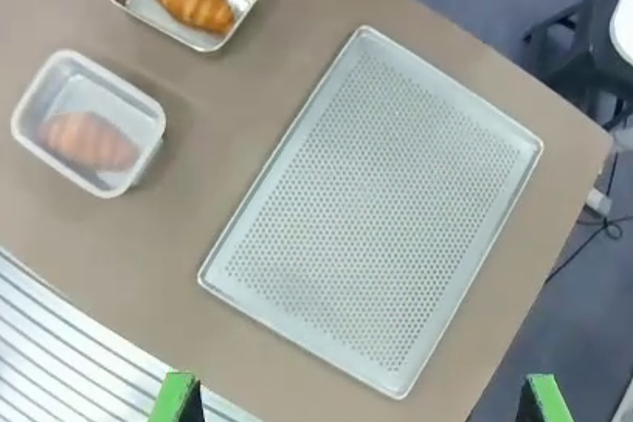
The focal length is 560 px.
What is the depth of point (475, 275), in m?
0.735
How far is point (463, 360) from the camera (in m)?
0.729
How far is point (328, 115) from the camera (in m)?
0.720
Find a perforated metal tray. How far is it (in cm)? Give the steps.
Position in the image: (352, 249)
Edges: (295, 343), (460, 84)
Apparent size = sqrt((460 - 295)^2 + (343 - 84)^2) = 307 px
True size: about 40.9 cm
Depth = focal length * true size / apparent size = 560 * 40.9 / 307 = 74.6 cm
